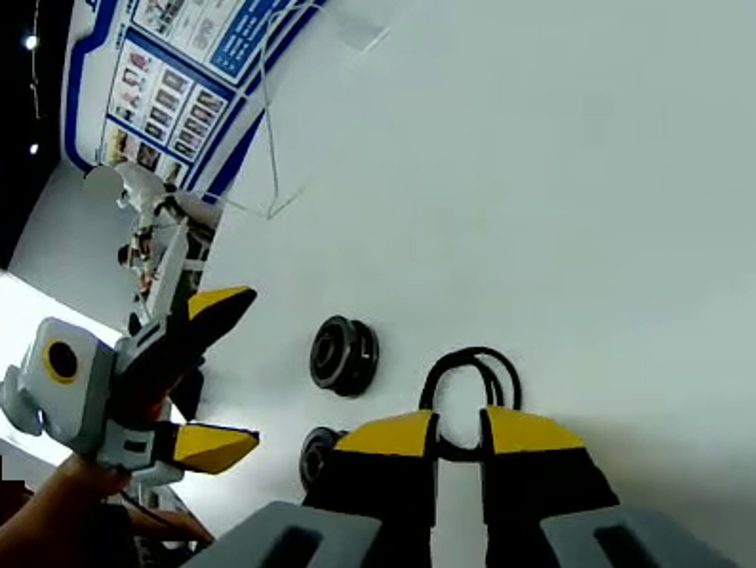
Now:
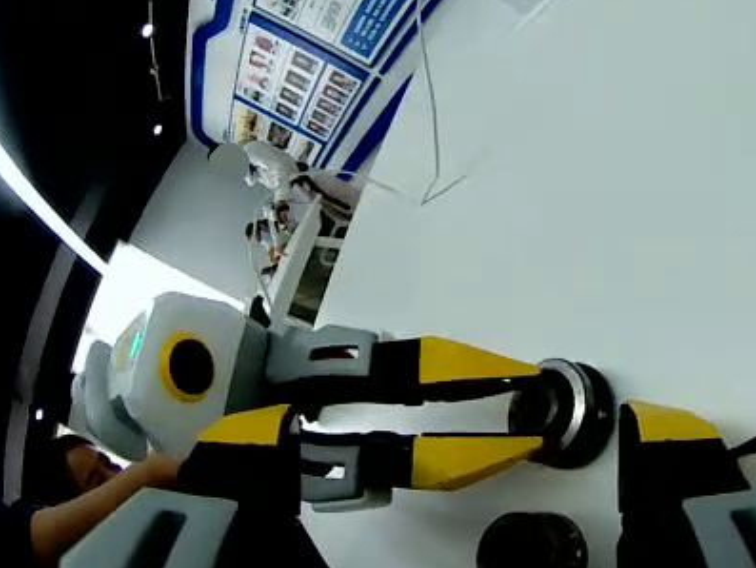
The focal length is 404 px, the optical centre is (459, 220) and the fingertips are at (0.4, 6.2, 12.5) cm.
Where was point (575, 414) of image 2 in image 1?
[344, 353]
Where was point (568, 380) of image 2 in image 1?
[342, 329]
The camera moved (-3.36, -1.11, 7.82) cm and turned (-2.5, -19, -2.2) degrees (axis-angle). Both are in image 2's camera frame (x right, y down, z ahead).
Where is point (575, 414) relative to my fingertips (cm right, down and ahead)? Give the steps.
In image 1: (344, 353)
Lens distortion: too large to triangulate
Depth ≈ 12.2 cm
Right of the camera ≈ 3.9 cm
Down from the camera ≈ 6.6 cm
From the fingertips = (right, down, depth) − fingertips = (3.9, 6.6, 12.2) − (0.4, 6.2, 12.5) = (3.5, 0.4, -0.3) cm
Between the fingers? maybe
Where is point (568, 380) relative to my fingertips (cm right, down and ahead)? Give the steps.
In image 1: (342, 329)
Lens distortion: too large to triangulate
Depth ≈ 13.2 cm
Right of the camera ≈ 3.9 cm
Down from the camera ≈ 5.7 cm
From the fingertips = (right, down, depth) − fingertips = (3.9, 5.7, 13.2) − (0.4, 6.2, 12.5) = (3.5, -0.5, 0.7) cm
Between the fingers? maybe
